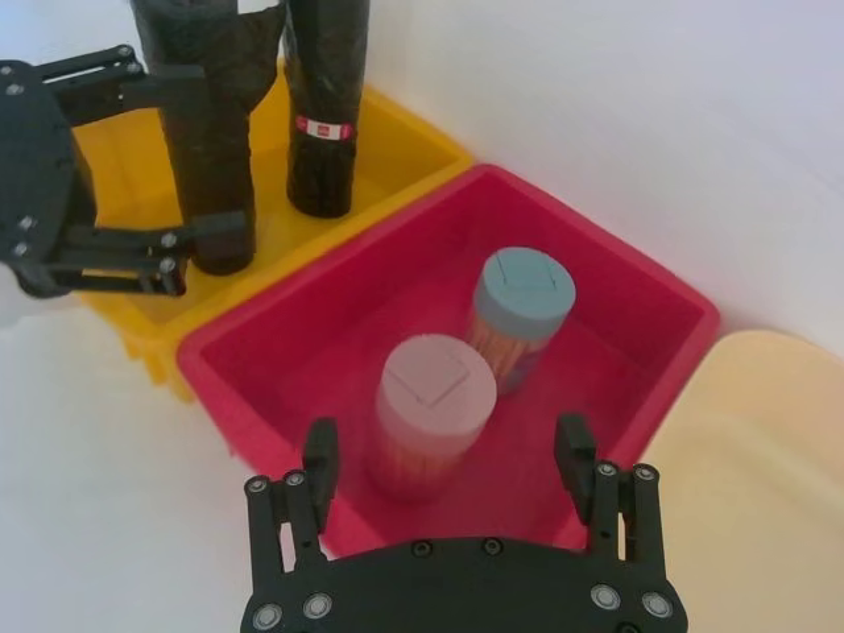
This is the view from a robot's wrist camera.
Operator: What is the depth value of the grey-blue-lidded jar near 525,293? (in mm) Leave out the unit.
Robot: 256
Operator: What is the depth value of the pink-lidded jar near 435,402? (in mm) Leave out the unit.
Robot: 210
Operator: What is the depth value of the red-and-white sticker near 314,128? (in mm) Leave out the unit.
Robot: 317
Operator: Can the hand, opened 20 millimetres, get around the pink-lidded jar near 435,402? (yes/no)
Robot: No
